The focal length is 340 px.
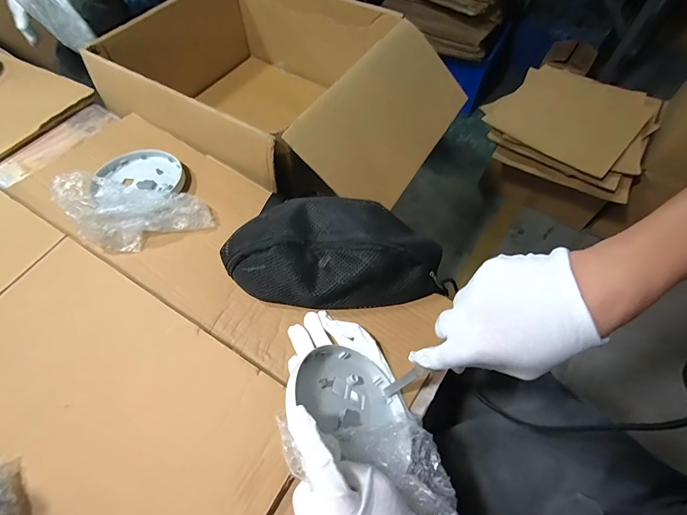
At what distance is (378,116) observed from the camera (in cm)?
67.4

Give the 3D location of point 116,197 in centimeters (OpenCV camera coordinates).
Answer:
(-30.8, -8.1, 46.3)

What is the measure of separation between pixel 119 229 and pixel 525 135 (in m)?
1.31

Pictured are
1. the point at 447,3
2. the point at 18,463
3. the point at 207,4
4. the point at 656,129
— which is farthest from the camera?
the point at 447,3

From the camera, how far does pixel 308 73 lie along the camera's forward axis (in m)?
0.91

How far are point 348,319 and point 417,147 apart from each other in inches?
17.89

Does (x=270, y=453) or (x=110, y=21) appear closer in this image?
(x=270, y=453)

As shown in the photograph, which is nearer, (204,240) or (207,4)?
(204,240)

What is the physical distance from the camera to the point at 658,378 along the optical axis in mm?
906

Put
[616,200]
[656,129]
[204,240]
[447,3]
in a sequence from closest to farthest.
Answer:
[204,240], [616,200], [656,129], [447,3]

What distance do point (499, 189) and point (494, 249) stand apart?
0.24 meters

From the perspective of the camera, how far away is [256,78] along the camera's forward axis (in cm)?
83.4

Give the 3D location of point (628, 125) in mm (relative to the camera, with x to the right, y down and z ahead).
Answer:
(954, -442, 1144)

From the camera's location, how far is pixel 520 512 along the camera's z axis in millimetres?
380

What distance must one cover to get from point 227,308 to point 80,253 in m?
0.21

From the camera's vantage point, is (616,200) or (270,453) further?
(616,200)

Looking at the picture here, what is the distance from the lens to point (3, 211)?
484 millimetres

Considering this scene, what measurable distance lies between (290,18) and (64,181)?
62.4cm

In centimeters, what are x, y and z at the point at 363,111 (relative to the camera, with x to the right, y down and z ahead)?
(3.8, -28.0, 65.1)

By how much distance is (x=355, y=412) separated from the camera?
0.34 metres

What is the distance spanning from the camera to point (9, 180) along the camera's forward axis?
554 millimetres

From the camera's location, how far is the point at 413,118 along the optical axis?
27.72 inches

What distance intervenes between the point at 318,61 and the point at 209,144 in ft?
1.49
